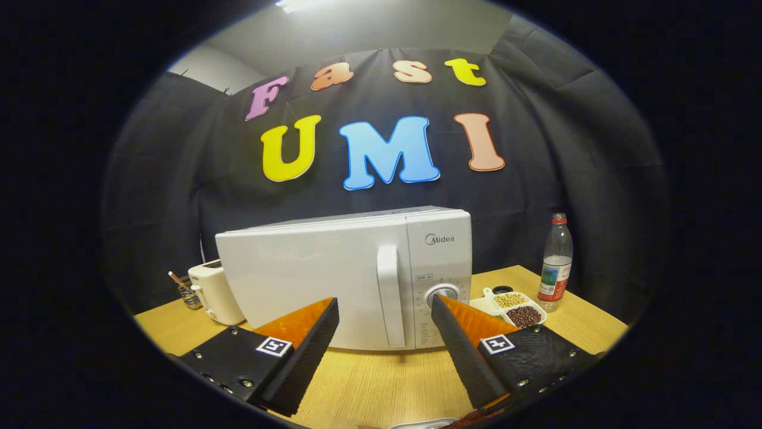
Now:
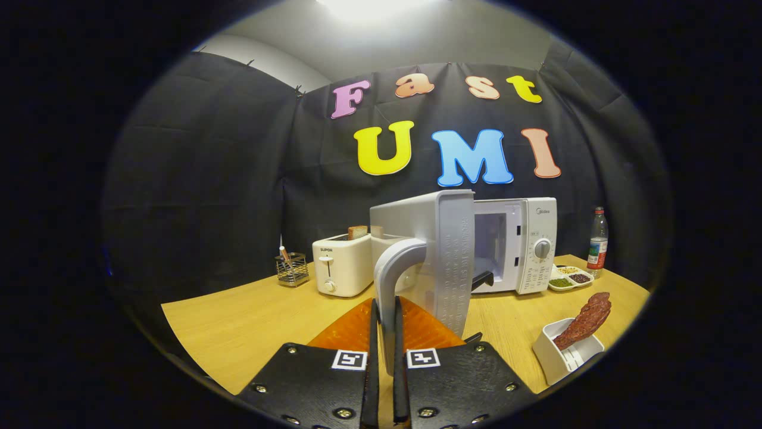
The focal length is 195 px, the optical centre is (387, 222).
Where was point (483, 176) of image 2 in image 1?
[400, 174]
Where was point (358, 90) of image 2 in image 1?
[275, 88]
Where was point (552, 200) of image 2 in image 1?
[462, 216]
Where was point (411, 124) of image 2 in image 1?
[317, 118]
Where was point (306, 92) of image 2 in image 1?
[232, 94]
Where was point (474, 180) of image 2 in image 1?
[388, 179]
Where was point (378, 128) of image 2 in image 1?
[284, 127]
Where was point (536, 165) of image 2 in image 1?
[472, 157]
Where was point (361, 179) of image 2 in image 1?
[266, 187]
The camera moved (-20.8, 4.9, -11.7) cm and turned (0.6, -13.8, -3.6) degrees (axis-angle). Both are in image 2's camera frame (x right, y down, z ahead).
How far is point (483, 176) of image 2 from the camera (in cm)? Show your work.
Match in image 1: (400, 174)
Lens distortion: too large to triangulate
Estimated depth ~ 76.4 cm
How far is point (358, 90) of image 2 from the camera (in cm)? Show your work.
Match in image 1: (275, 88)
Lens distortion: too large to triangulate
Estimated depth ~ 97.3 cm
